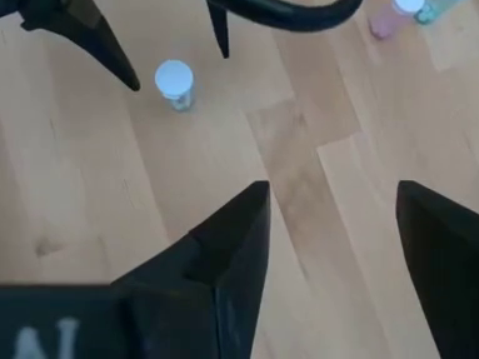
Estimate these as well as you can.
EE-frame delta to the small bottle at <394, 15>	3.1 inches to the right, 1.1 inches up and 10.3 inches forward
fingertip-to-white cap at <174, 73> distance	8.2 inches
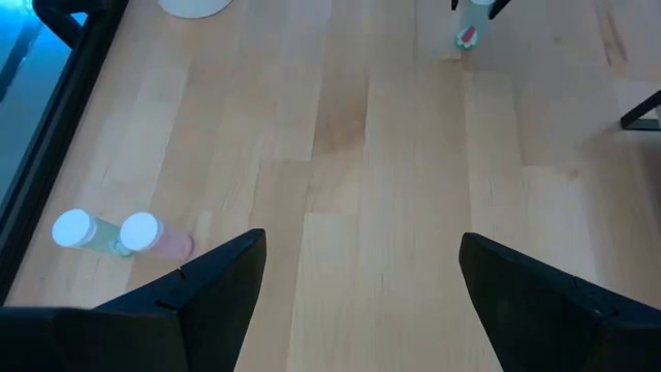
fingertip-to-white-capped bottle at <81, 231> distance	8.7 inches
